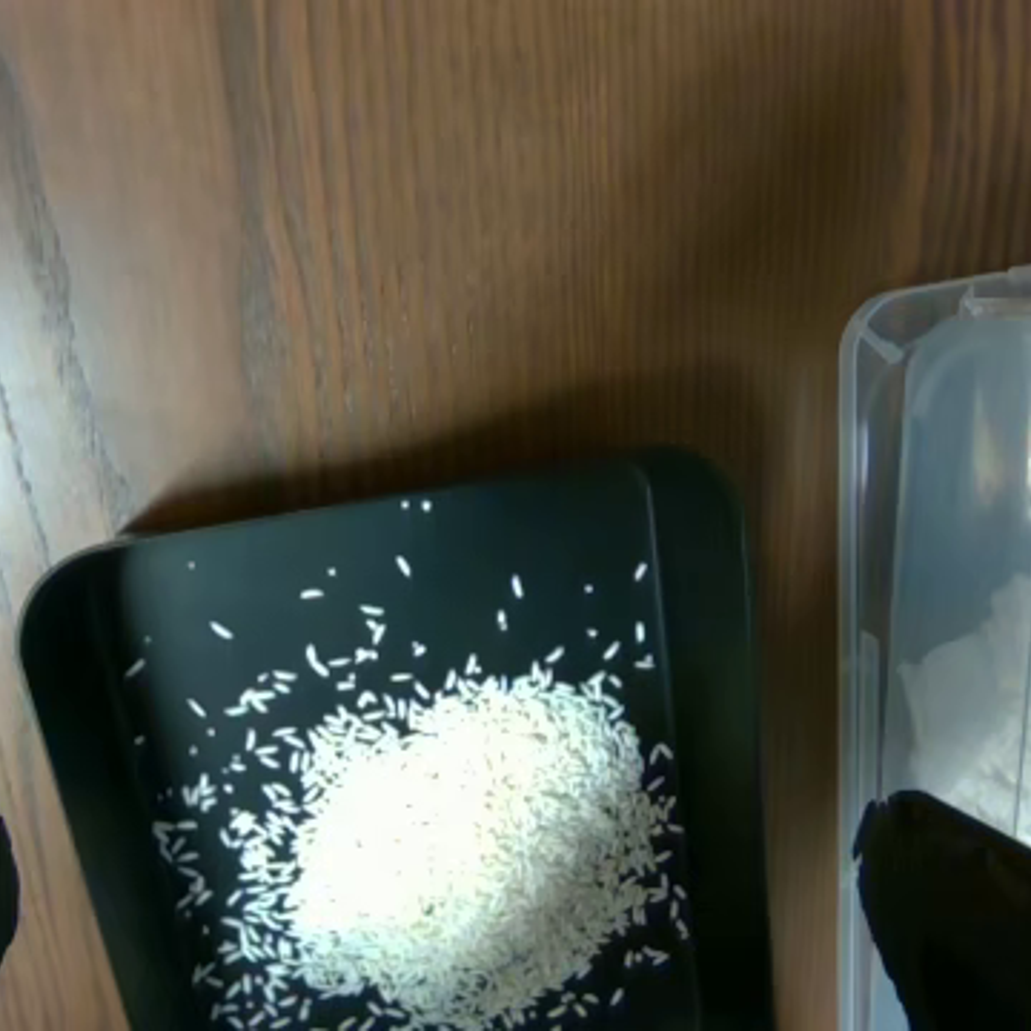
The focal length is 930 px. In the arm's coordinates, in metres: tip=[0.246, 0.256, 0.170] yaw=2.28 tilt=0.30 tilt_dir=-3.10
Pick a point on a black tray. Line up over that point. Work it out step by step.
Black tray: pixel (568, 528)
Where the gripper would land: (312, 494)
Offset right in the image ≈ 0.075 m
Offset up in the image ≈ -0.012 m
Image right, in the arm's axes = (cos(yaw), sin(yaw)) = (cos(2.28), sin(2.28)) = (-0.651, 0.759)
Image up, in the arm's axes = (-sin(yaw), cos(yaw)) = (-0.759, -0.651)
Move = offset right × image right + offset up × image up = 0.075 × (-0.651, 0.759) + (-0.012) × (-0.759, -0.651) = (-0.040, 0.065) m
New position = tip + move = (0.246, 0.256) + (-0.040, 0.065) = (0.206, 0.321) m
Distance to move = √((-0.040)² + 0.065²) = 0.076 m
Lined up to begin with (within 0.02 m)? 0.076 ≥ 0.02, so no
